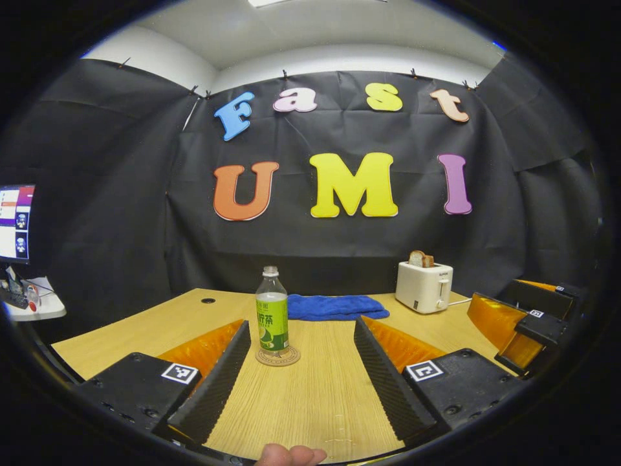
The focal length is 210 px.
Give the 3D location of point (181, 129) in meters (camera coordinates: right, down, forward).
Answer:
(-0.711, -0.672, 0.852)

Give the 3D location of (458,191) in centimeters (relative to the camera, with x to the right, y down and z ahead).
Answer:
(63.1, -20.0, 69.4)

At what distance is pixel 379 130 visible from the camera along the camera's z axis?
74.2 cm

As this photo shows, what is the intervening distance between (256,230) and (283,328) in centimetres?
49.9

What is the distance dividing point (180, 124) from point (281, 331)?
1.228 m

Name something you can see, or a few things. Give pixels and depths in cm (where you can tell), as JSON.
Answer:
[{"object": "clear bottle", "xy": [272, 309]}, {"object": "round coaster", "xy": [280, 360], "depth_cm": 29.9}, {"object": "white toaster", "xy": [424, 285], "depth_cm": 48.0}, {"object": "small side table", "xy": [48, 310]}, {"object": "monitor", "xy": [9, 221]}, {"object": "wooden table", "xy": [313, 401]}]

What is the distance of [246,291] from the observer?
754 mm

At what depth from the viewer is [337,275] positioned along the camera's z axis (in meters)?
0.716

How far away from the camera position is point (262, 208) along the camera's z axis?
770 millimetres

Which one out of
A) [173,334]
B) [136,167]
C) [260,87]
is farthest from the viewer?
[260,87]

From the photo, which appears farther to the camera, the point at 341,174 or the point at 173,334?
the point at 341,174

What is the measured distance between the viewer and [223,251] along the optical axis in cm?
76.9

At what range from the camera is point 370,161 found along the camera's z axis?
0.732 meters

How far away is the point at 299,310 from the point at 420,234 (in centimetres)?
53.1

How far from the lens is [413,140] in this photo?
721 mm

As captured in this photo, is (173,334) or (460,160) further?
(460,160)

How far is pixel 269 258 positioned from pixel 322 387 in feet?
1.859

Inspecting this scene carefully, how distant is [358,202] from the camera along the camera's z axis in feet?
2.390
